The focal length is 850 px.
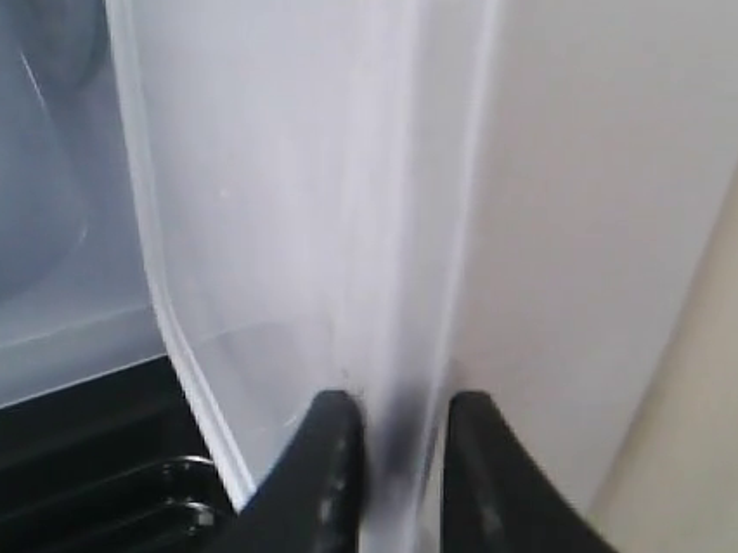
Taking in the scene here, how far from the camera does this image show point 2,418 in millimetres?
246

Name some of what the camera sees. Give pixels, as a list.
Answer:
- container [288, 106]

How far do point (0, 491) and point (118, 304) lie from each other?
0.202 ft

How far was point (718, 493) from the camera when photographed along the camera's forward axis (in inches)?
6.15

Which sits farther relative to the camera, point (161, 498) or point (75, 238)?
point (75, 238)

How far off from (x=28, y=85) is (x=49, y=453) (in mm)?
206

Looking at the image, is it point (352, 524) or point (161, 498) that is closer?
point (352, 524)

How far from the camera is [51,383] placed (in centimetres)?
25.7

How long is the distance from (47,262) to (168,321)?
71mm

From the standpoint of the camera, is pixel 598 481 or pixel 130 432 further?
pixel 130 432

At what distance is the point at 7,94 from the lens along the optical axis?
1.266 feet

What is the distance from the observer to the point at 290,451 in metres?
0.100

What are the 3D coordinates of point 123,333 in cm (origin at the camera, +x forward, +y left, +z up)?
(26.5, 7.4, -1.7)

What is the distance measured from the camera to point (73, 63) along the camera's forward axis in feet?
1.027

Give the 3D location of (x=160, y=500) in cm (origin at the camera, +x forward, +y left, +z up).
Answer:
(24.3, 5.7, -6.1)

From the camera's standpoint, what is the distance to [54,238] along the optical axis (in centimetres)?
31.3

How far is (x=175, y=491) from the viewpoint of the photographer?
243 mm

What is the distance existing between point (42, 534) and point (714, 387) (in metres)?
0.174
